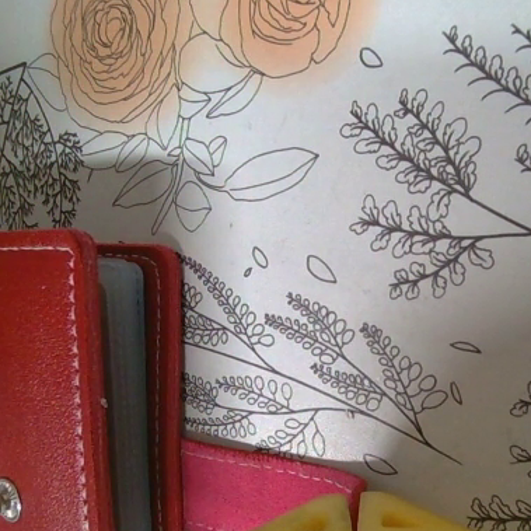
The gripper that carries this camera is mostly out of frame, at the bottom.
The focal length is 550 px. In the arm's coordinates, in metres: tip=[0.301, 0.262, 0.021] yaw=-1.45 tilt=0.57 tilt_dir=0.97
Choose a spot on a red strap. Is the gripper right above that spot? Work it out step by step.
Red strap: at (237, 489)
Spot straight below the gripper: (371, 503)
Gap right in the picture ~ -0.028 m
Gap up in the picture ~ -0.001 m
Picture right, in the arm's axes = (cos(yaw), sin(yaw)) = (cos(-1.45), sin(-1.45)) = (0.121, -0.993)
Picture up, in the arm's axes = (-sin(yaw), cos(yaw)) = (0.993, 0.121)
Move = gap right * picture right + gap up * picture up = -0.028 * (0.121, -0.993) + (-0.001) * (0.993, 0.121) = (-0.004, 0.028) m
Target = tip + move = (0.301, 0.262) + (-0.004, 0.028) = (0.297, 0.290) m
Length of the move = sqrt((-0.004)**2 + 0.028**2) = 0.028 m
Lined up (within 0.02 m)? 0.028 >= 0.02, so no
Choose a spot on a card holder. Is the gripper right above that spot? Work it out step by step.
Card holder: at (0, 306)
Spot straight below the gripper: (371, 503)
Gap right in the picture ~ -0.060 m
Gap up in the picture ~ 0.037 m
Picture right, in the arm's axes = (cos(yaw), sin(yaw)) = (cos(-1.45), sin(-1.45)) = (0.121, -0.993)
Picture up, in the arm's axes = (-sin(yaw), cos(yaw)) = (0.993, 0.121)
Move = gap right * picture right + gap up * picture up = -0.060 * (0.121, -0.993) + 0.037 * (0.993, 0.121) = (0.029, 0.064) m
Target = tip + move = (0.301, 0.262) + (0.029, 0.064) = (0.330, 0.326) m
Length of the move = sqrt(0.029**2 + 0.064**2) = 0.070 m
Lined up (within 0.02 m)? 0.070 >= 0.02, so no
